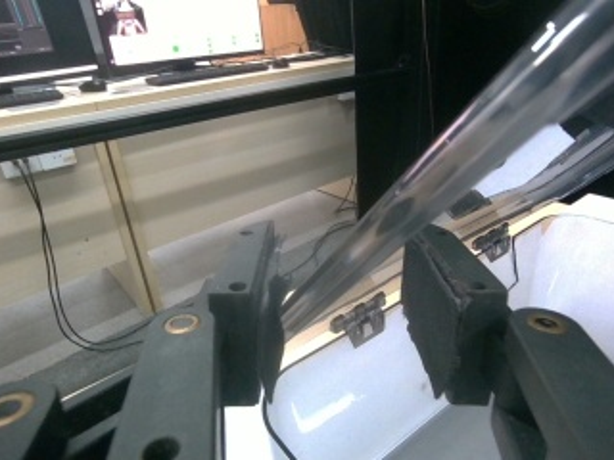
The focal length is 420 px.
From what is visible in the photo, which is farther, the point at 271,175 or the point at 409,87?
the point at 271,175

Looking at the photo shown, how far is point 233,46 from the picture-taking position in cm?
161.4

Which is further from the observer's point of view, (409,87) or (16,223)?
(409,87)

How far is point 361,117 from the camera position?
51.65 inches

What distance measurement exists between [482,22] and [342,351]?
1.318m

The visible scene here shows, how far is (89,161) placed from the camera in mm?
1166

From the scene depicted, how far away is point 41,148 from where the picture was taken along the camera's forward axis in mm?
775

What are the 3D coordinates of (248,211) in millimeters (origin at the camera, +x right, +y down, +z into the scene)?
(-224, -69, 1585)

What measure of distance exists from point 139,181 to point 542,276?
1.241 meters

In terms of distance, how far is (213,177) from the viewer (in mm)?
1445

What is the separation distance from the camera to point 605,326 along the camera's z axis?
0.870 feet

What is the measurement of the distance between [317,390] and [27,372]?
1430 millimetres

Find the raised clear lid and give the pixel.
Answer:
(507, 106)

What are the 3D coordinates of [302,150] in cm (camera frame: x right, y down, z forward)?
(-2.0, -31.1, 163.0)

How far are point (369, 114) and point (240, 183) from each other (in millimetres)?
520

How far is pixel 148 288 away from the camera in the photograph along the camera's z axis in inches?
56.37

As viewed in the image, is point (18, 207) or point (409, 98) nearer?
point (18, 207)

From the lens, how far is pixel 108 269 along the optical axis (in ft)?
5.468
